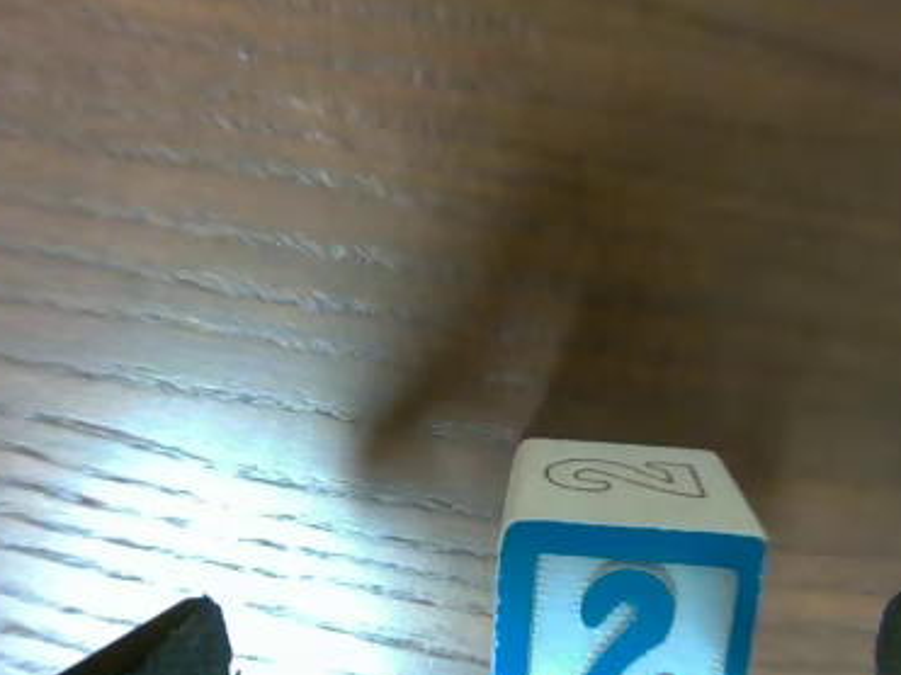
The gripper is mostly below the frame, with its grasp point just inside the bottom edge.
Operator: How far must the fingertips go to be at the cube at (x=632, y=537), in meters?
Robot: 0.020
